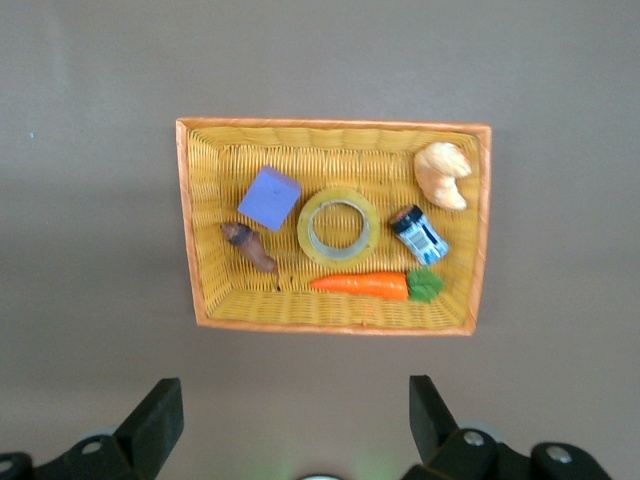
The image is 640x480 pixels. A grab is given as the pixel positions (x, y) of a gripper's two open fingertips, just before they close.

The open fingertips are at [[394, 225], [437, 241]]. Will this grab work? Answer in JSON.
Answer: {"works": false, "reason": "too_narrow"}

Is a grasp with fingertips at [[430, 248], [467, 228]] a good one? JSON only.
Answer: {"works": false, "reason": "finger_hits_object"}

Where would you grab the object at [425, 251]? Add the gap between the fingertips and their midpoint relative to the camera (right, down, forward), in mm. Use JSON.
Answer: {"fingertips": [[397, 247], [435, 219]], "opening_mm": 67, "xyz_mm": [134, -11, 552]}

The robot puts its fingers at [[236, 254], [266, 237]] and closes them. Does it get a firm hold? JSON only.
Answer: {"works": true}

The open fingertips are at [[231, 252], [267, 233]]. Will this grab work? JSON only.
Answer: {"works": true}

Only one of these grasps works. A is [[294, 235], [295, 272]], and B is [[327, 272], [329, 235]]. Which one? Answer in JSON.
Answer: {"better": "B", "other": "finger_hits_object"}

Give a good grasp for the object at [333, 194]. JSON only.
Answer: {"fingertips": [[355, 227], [383, 227]]}

